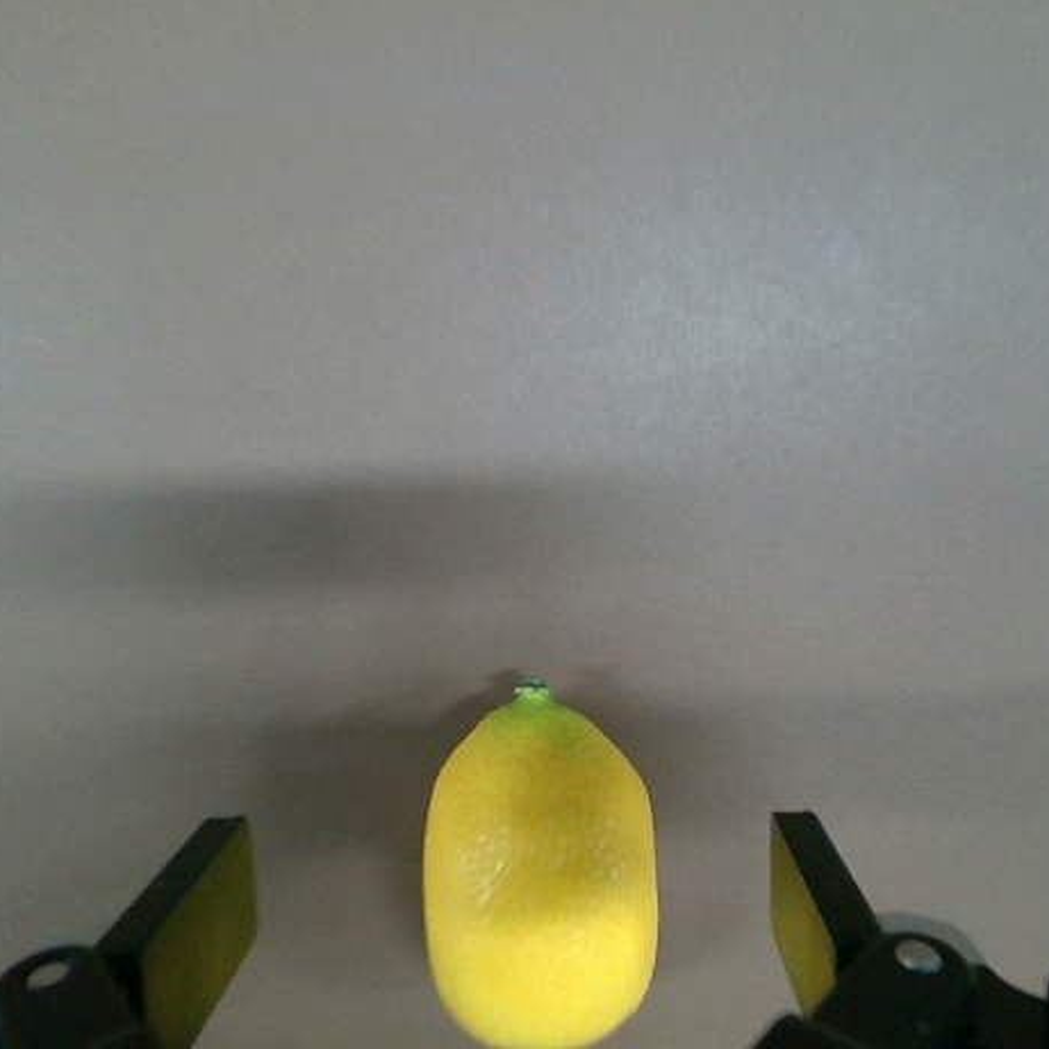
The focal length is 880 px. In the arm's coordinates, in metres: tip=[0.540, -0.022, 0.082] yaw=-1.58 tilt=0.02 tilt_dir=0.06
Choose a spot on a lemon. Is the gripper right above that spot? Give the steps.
Lemon: at (538, 827)
Where the gripper would land: (527, 722)
Gap right in the image ~ 0.003 m
Gap up in the image ~ -0.018 m
Image right, in the arm's axes = (cos(yaw), sin(yaw)) = (cos(-1.58), sin(-1.58)) = (-0.009, -1.000)
Image up, in the arm's axes = (-sin(yaw), cos(yaw)) = (1.000, -0.009)
Move = gap right * image right + gap up * image up = 0.003 * (-0.009, -1.000) + (-0.018) * (1.000, -0.009) = (-0.018, -0.003) m
Target = tip + move = (0.540, -0.022) + (-0.018, -0.003) = (0.522, -0.025) m
Length of the move = sqrt((-0.018)**2 + (-0.003)**2) = 0.018 m
Lined up (within 0.02 m)? 0.018 < 0.02, so yes
